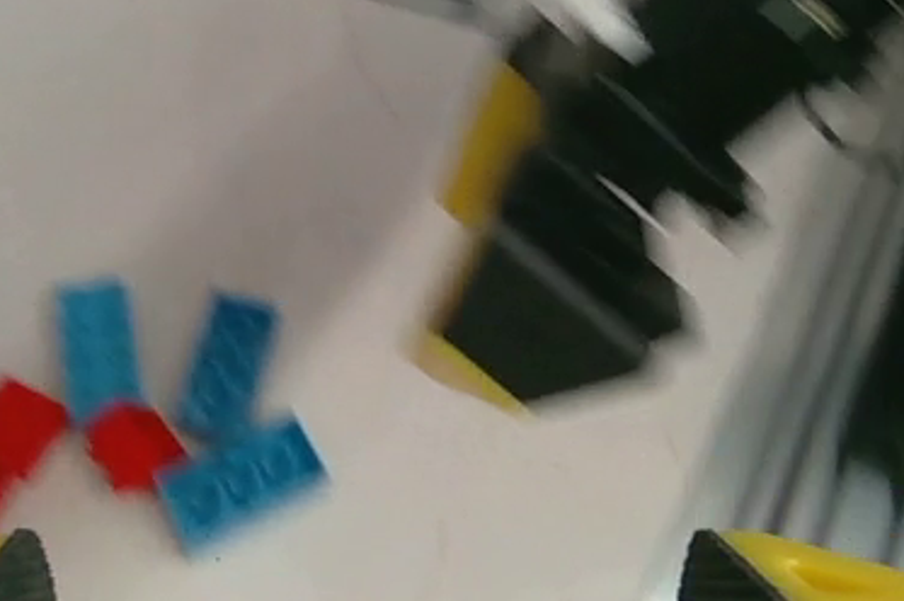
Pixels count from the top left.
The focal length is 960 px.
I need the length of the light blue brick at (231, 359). ~0.067m
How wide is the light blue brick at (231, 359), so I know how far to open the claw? ~0.031m
